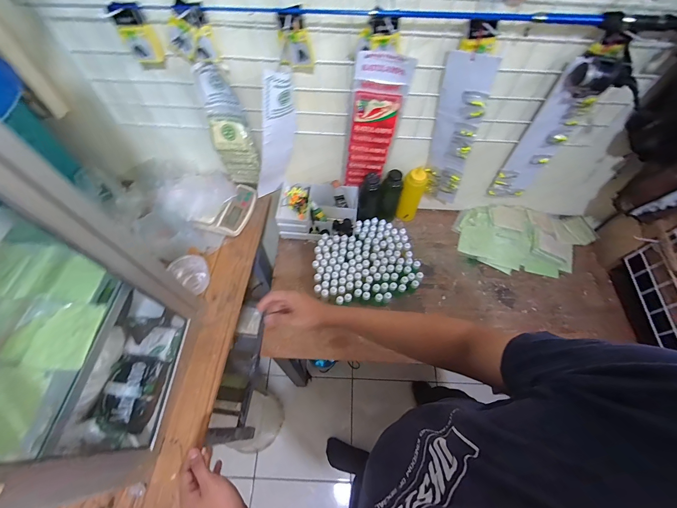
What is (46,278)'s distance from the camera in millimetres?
497

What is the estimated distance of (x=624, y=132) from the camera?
697mm

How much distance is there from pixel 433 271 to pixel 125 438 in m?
0.804

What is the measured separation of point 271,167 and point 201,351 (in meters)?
0.485

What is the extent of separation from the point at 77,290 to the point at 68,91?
49.4cm

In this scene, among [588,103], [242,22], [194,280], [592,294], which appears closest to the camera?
[242,22]

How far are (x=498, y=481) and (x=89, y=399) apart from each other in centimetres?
66.3

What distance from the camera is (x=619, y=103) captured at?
2.111 feet

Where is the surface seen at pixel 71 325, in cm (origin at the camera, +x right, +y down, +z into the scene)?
(-40.4, 10.9, 46.6)

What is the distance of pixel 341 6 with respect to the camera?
54.3 centimetres

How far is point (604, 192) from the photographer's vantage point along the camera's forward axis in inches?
33.26

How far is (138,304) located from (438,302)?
2.381 feet

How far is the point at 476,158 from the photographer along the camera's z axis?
86.6cm

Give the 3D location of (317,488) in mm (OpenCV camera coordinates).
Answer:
(-80, 905, 1190)

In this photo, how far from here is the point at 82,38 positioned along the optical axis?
59.7 centimetres

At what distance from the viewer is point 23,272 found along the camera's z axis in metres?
0.491

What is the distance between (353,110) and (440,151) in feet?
0.804

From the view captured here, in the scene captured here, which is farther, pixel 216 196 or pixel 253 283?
pixel 253 283

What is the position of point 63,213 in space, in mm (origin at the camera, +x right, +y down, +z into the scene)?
(-331, -49, 372)

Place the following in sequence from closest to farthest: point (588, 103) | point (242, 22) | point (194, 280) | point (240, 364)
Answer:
point (242, 22)
point (588, 103)
point (194, 280)
point (240, 364)

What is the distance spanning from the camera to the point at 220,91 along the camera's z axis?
0.667m

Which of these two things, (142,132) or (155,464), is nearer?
(155,464)

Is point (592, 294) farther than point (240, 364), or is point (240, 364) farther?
point (240, 364)
